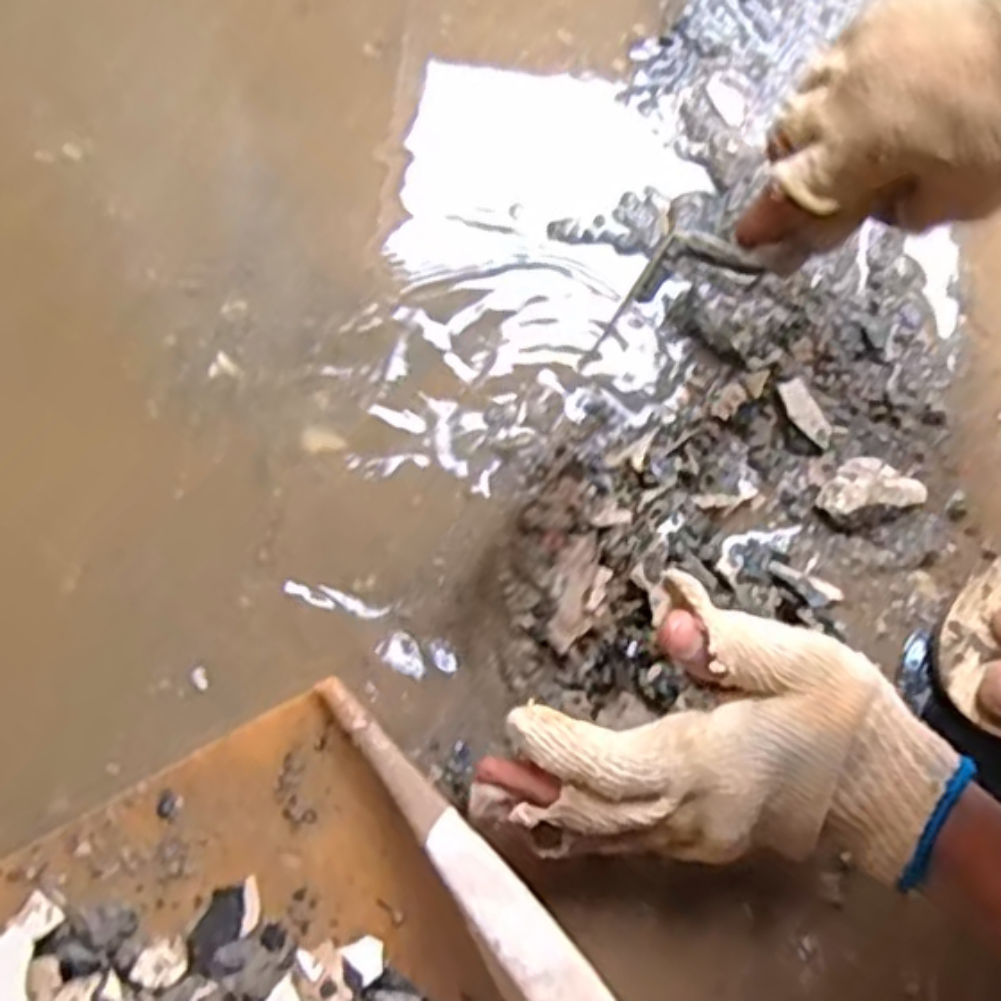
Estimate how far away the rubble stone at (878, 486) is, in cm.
48.3
